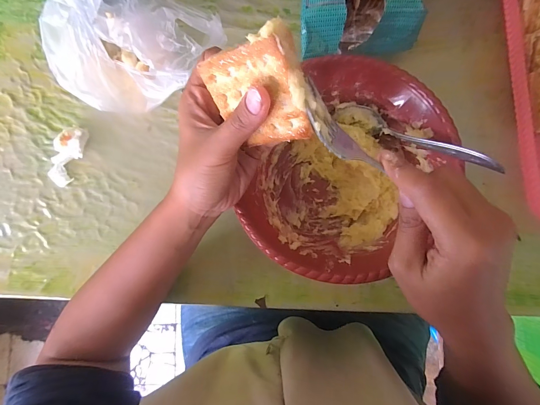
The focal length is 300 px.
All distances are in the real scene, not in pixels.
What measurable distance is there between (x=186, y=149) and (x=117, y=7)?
0.749 ft

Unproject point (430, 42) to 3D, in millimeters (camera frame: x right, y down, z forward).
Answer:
(197, -197, 364)

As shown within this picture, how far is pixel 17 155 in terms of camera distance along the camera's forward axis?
1.212ft

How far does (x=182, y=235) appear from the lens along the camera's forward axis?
0.840ft

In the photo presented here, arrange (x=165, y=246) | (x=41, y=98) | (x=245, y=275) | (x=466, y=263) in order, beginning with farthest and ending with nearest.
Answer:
1. (x=41, y=98)
2. (x=245, y=275)
3. (x=165, y=246)
4. (x=466, y=263)

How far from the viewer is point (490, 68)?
0.357m

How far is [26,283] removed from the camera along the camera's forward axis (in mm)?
348

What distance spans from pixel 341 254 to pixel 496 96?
0.889ft

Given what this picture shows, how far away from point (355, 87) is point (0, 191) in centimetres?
43.6

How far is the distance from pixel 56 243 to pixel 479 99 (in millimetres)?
533

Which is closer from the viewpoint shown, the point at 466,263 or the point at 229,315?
the point at 466,263

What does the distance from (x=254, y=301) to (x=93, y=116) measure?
0.990 feet

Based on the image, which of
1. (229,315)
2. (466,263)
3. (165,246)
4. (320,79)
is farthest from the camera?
(229,315)

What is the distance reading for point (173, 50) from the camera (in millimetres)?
306

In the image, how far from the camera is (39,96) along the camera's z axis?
37.7 centimetres

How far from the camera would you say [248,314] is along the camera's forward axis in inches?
19.64

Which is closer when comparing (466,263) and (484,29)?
(466,263)

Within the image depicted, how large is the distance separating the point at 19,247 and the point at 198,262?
8.53 inches

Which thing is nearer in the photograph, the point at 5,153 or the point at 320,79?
the point at 320,79

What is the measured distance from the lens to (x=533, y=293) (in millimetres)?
319

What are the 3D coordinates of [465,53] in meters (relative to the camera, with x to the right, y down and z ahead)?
(0.239, -0.182, 0.362)

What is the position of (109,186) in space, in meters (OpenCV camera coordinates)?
(-0.194, -0.019, 0.358)

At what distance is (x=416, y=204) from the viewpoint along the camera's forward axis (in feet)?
0.596
